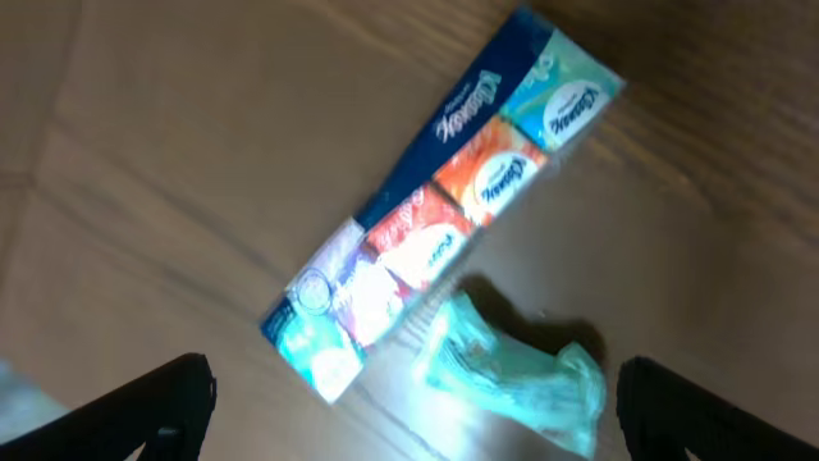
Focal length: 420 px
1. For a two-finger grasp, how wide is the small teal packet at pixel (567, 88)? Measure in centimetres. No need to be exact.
4 cm.
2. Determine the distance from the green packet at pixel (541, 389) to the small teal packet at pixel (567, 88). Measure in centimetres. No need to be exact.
17 cm.
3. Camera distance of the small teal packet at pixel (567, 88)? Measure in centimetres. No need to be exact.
22 cm.
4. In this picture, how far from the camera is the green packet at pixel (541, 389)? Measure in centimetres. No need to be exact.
25 cm.
